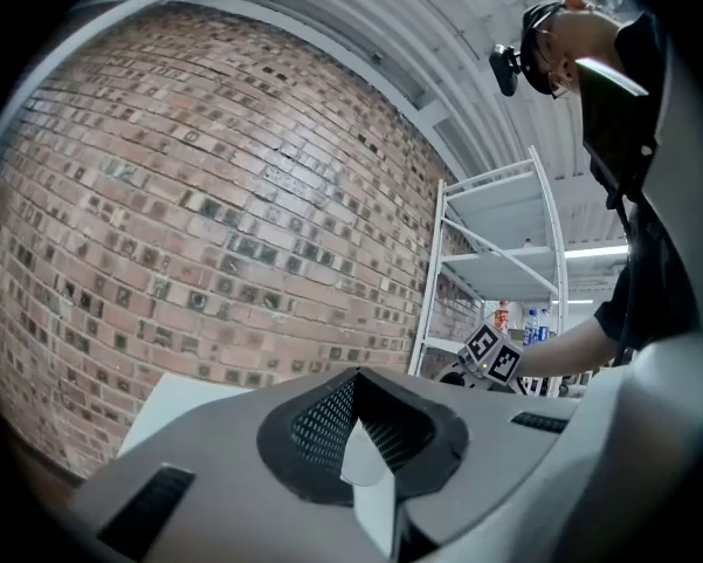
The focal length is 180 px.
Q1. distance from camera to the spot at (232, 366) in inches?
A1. 16.9 in

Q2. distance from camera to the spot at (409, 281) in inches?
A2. 33.1 in

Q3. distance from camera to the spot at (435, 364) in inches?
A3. 40.5 in

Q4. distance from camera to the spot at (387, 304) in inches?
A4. 29.8 in

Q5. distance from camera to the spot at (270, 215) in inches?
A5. 19.6 in

